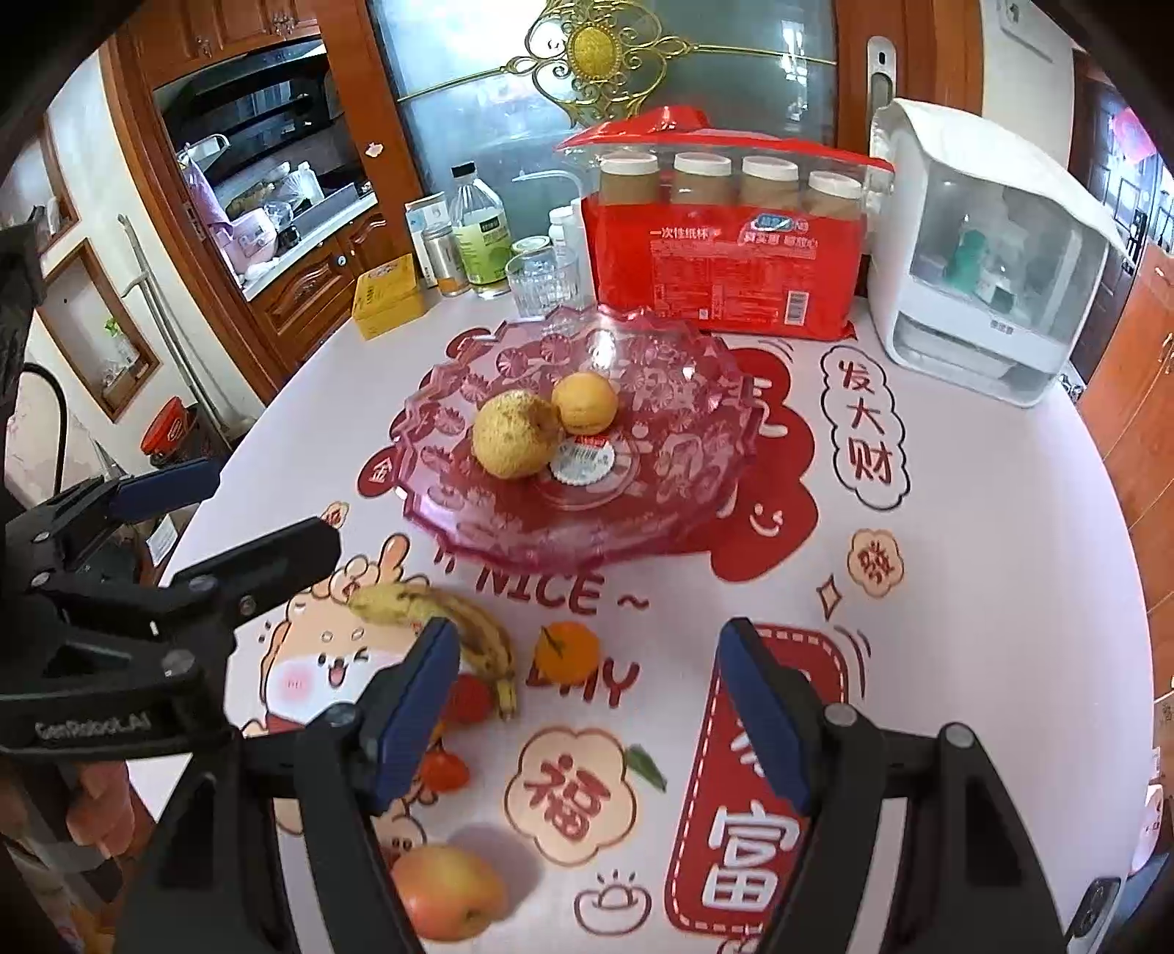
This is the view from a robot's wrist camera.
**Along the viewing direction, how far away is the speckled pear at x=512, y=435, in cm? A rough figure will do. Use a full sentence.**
Relative to the camera, the speckled pear at x=512, y=435 sits at a depth of 31 centimeters.

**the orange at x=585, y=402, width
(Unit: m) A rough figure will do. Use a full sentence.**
The width of the orange at x=585, y=402 is 0.05 meters.

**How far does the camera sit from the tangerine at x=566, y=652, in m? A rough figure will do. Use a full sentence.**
Measured from the camera, the tangerine at x=566, y=652 is 0.24 meters away.

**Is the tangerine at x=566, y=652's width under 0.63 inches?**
no

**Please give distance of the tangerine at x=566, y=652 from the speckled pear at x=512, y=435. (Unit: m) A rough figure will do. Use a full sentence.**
The direct distance between the tangerine at x=566, y=652 and the speckled pear at x=512, y=435 works out to 0.15 meters.

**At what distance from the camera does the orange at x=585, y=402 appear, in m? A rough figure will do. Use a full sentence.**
Seen from the camera, the orange at x=585, y=402 lies at a depth of 0.34 meters.

